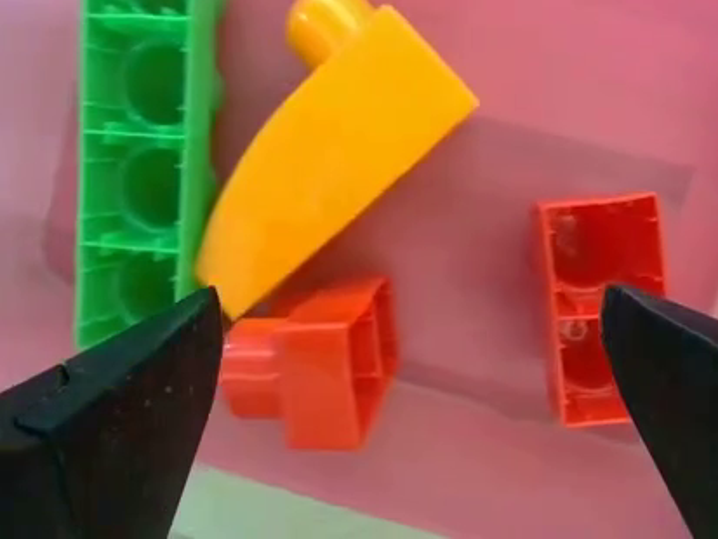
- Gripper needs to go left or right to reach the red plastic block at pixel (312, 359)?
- Left
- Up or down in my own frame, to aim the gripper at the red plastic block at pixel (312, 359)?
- Down
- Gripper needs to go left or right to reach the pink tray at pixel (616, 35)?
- Right
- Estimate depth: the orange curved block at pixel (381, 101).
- 156 millimetres
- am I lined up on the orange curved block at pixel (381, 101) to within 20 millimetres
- No
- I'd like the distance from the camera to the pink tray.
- 185 millimetres
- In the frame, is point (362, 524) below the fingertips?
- Yes
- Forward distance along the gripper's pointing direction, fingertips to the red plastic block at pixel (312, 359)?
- 18 millimetres
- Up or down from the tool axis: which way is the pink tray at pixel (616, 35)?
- Up
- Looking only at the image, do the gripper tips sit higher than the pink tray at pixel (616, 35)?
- No
